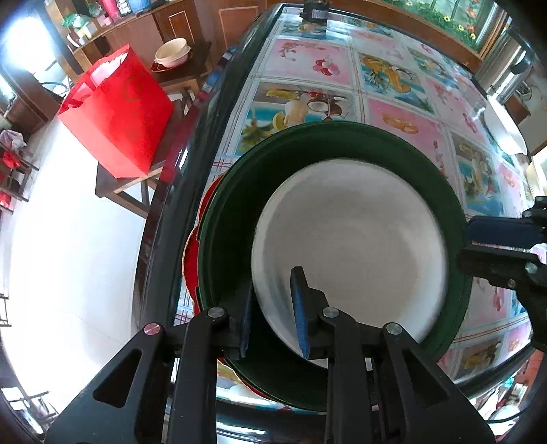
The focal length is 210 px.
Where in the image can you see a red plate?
(190,253)

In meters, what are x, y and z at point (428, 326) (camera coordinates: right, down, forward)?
(0.099, 0.064, 0.093)

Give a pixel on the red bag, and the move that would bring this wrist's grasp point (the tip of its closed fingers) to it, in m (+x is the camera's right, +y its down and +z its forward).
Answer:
[113,113], offset (-0.322, -0.261, 0.166)

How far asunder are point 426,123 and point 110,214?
1374mm

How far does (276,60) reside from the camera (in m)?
0.244

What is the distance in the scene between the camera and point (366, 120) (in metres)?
0.209

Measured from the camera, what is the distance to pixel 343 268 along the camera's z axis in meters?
0.131

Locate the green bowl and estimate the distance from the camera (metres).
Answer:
[232,219], 0.109 metres

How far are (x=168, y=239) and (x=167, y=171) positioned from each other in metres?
0.075

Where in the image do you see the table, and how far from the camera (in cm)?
(308, 65), 23.9 cm

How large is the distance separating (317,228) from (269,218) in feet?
0.123

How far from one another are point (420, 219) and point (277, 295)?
106mm

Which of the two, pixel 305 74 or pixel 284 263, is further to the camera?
pixel 305 74

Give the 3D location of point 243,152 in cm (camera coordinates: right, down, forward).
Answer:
(-2.7, -7.0, 19.9)

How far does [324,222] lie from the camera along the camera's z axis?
132 millimetres

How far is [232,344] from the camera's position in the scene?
6.5cm

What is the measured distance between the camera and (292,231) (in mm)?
125

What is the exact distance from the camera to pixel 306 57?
24.6 centimetres

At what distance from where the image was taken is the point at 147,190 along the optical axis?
0.841 meters

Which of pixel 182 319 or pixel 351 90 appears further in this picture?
pixel 351 90

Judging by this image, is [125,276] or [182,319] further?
[125,276]
